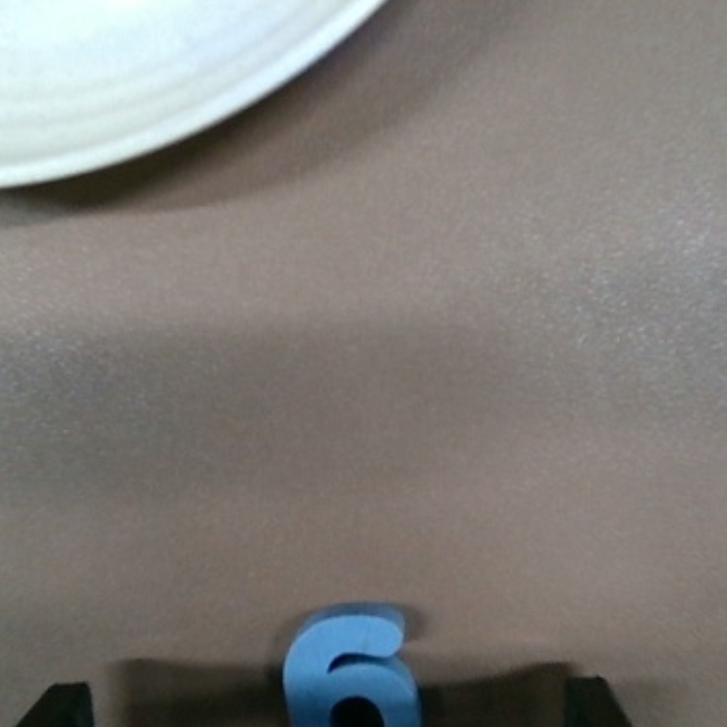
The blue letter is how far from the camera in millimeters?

Around 150 mm.

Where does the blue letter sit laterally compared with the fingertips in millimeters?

Close to 5 mm right.

